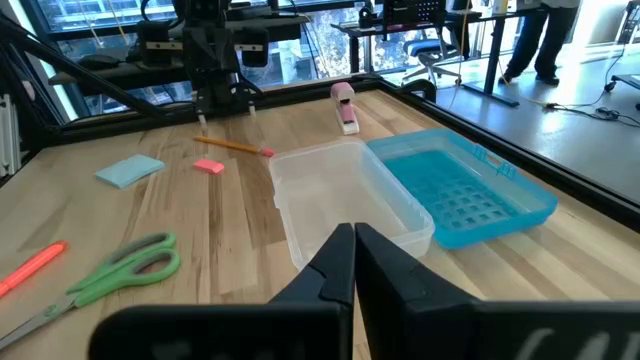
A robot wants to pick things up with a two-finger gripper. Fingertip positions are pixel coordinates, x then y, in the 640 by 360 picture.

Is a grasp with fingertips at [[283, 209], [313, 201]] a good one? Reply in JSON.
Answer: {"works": false, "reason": "too_narrow"}

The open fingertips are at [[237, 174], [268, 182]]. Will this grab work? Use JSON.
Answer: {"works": false, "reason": "finger_hits_object"}

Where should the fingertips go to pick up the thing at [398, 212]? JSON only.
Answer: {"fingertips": [[268, 219], [297, 213]]}

